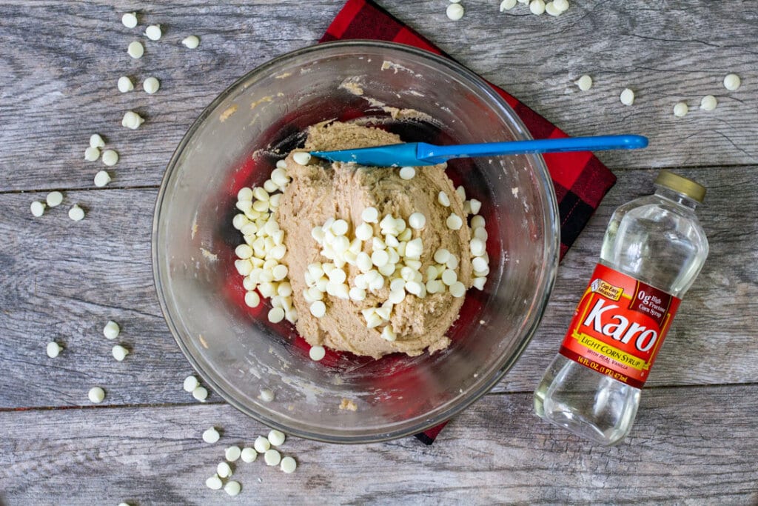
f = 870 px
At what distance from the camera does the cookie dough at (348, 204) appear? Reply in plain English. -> It's 56.6 centimetres away.
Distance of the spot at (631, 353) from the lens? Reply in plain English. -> Roughly 58.3 centimetres.
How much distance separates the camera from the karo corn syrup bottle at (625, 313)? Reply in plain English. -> It's roughly 57.9 centimetres from the lens.
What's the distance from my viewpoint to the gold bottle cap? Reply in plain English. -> I'd say 57.2 centimetres.
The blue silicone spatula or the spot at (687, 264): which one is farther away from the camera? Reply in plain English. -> The spot at (687, 264), I'd say.
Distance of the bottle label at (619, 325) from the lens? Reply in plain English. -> Roughly 58.1 centimetres from the viewpoint.
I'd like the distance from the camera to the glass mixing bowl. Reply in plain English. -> Looks like 60.9 centimetres.
